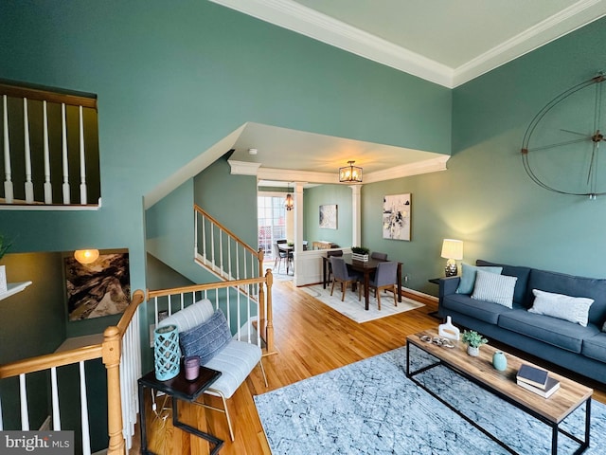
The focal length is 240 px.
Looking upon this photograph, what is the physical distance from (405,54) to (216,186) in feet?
11.8

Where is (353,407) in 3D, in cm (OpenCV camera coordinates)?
(44, 156, 208)

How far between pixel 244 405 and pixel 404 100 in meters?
4.25

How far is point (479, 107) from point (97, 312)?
6539 millimetres

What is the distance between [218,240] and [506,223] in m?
4.55

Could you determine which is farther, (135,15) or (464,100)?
(464,100)

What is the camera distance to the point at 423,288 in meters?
4.79

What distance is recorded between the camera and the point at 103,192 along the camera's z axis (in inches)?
78.3

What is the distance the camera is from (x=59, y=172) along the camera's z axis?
2.73 metres

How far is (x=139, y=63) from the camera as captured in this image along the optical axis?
206cm

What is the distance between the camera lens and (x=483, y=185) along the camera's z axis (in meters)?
3.82

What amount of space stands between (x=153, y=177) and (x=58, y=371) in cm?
286

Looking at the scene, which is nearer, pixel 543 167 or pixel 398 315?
pixel 543 167

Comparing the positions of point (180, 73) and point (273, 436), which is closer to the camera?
point (273, 436)

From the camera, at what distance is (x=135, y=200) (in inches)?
81.8

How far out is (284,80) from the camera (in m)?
2.66

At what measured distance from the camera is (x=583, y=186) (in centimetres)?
282

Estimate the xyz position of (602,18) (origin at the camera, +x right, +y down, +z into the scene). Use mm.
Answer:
(3283, -2287, 2627)

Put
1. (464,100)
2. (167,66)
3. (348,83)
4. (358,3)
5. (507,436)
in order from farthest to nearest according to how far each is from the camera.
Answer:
1. (464,100)
2. (348,83)
3. (358,3)
4. (167,66)
5. (507,436)

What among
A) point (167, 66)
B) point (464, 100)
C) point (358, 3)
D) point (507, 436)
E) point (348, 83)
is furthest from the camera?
point (464, 100)

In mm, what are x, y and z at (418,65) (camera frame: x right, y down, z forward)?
(1734, -2414, 3586)

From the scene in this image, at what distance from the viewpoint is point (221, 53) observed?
237 cm

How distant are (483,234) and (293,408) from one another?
3.74m
